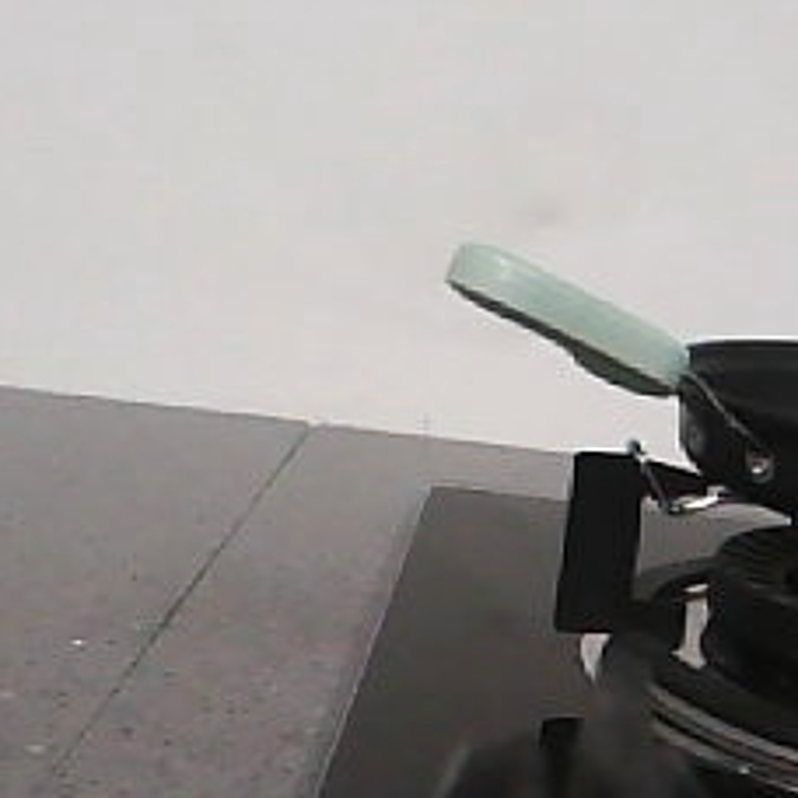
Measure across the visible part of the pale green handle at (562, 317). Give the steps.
True span ≈ 5.9 cm
Endpoints: (453, 263), (682, 377)
Span in pixels = sqrt((682 - 453)^2 + (377 - 263)^2) = 256 px
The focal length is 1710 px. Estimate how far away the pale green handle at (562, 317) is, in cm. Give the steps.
Depth = focal length * true span / span in pixels = 1710 * 5.9 / 256 = 39.4 cm
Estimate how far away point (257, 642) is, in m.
0.484
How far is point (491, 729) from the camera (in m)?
0.434
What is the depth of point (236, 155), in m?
0.719
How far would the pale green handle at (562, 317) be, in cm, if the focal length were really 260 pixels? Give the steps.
Depth = focal length * true span / span in pixels = 260 * 5.9 / 256 = 6.0 cm
